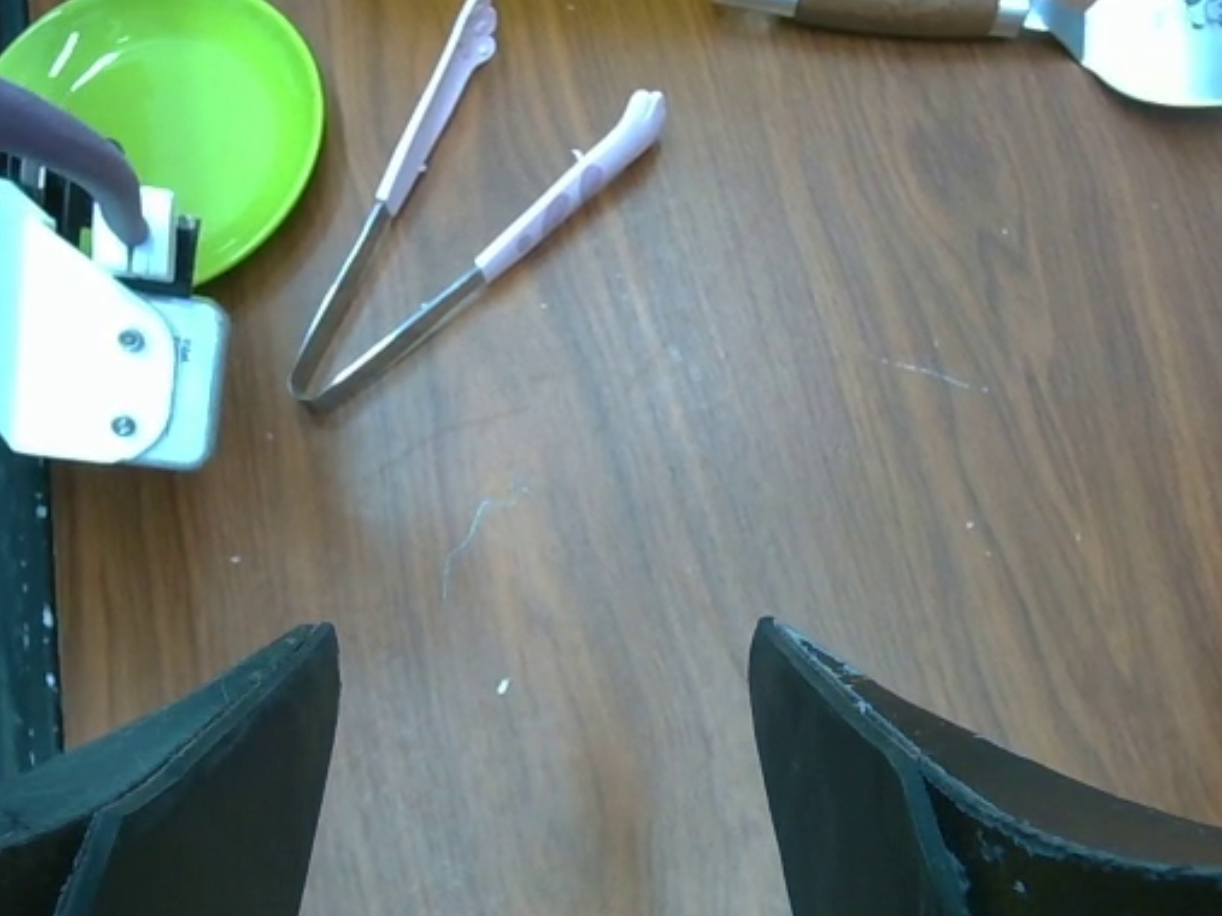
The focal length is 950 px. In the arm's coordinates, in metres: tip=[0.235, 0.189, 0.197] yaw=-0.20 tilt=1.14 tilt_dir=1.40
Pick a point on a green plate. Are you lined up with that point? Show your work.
Green plate: at (174, 63)
Where the gripper would land if lowered straight down: (579, 722)
Error right in the image ≈ -0.171 m
Error up in the image ≈ 0.275 m
Image right, in the arm's axes = (cos(yaw), sin(yaw)) = (cos(-0.20), sin(-0.20)) = (0.980, -0.199)
Image up, in the arm's axes = (-sin(yaw), cos(yaw)) = (0.199, 0.980)
Move = error right * image right + error up * image up = -0.171 * (0.980, -0.199) + 0.275 * (0.199, 0.980) = (-0.113, 0.304) m
New position = tip + move = (0.235, 0.189) + (-0.113, 0.304) = (0.122, 0.493) m
Distance to move = sqrt((-0.113)^2 + 0.304^2) = 0.324 m
Lined up (within 0.02 m)? 0.324 >= 0.02, so no
